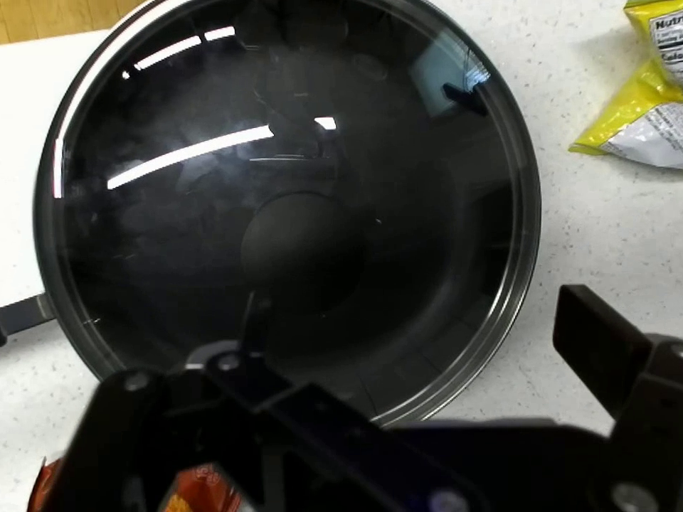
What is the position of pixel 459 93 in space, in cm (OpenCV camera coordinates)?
(6.9, -9.6, 30.7)

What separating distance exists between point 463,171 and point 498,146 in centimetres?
3.0

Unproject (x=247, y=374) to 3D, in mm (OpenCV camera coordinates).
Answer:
(-20, 25, 109)

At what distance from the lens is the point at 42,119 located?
314mm

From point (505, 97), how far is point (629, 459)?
0.816 feet

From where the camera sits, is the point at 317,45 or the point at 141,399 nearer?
the point at 141,399

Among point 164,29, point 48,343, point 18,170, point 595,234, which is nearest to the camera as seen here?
point 164,29

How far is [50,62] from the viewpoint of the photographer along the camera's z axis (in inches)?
12.13

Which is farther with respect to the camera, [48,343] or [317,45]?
[48,343]

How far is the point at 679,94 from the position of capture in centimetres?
33.2

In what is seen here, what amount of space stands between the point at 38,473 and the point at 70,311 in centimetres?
16.5

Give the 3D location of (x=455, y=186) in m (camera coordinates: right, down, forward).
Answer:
(0.074, -0.045, 0.340)

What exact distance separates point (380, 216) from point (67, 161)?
7.41 inches

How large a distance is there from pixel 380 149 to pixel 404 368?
14.9 centimetres

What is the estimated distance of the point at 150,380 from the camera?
104 mm

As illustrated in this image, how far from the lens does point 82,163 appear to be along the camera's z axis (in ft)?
0.91

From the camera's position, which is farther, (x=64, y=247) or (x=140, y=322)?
(x=140, y=322)

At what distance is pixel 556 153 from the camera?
36.5 cm

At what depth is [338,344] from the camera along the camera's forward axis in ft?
1.19

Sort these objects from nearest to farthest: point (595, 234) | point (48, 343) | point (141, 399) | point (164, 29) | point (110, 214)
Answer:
point (141, 399) → point (164, 29) → point (110, 214) → point (48, 343) → point (595, 234)

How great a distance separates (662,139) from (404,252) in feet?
0.56

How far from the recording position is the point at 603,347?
0.14 metres

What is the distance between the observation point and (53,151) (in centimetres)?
26.7
